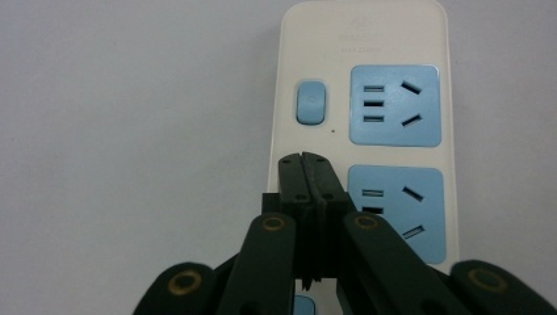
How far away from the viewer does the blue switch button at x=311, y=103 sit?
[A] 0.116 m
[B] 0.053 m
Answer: [A]
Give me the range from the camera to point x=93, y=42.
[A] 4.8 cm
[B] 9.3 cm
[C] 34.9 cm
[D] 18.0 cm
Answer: [D]
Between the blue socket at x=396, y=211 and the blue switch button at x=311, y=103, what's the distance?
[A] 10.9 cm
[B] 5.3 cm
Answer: [B]
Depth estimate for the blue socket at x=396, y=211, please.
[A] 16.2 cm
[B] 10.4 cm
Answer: [B]
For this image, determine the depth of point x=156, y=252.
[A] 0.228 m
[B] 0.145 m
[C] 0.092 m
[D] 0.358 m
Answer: [B]
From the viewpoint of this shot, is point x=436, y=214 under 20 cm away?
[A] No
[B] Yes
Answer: [B]
